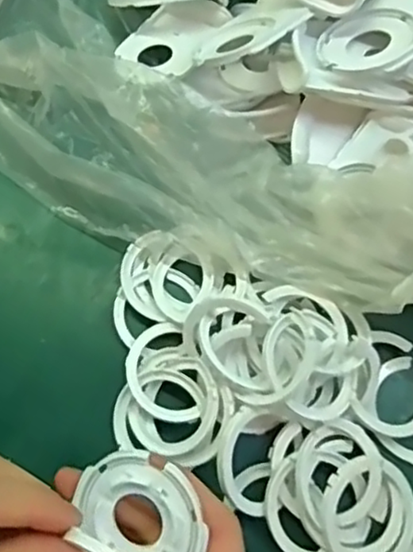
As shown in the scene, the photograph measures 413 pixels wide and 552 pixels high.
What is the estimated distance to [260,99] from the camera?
0.380 metres

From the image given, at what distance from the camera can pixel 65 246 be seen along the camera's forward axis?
36.6 centimetres

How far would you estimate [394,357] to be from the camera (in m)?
0.359

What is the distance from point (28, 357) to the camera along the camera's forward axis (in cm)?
34.3

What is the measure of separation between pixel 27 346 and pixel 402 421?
199mm

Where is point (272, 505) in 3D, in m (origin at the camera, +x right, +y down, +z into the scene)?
(0.028, 0.104, 0.320)

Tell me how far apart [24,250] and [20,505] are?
16.7cm

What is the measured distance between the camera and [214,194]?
0.350m

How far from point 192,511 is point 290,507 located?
2.84 inches

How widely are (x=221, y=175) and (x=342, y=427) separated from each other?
14.8 cm

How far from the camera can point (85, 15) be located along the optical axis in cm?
41.1

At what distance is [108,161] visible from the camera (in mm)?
356

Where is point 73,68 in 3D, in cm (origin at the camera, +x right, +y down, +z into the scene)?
(-7.9, -12.4, 34.9)

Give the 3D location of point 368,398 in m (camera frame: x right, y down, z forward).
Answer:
(0.078, 0.058, 0.345)

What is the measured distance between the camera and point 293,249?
0.340 m

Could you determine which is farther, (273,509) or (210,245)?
(210,245)

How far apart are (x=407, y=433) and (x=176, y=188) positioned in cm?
16.9

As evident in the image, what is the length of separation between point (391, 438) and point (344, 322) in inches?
2.36

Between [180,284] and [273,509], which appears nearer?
[273,509]

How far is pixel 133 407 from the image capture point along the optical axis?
1.103 ft

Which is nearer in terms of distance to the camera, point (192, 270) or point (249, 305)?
point (249, 305)
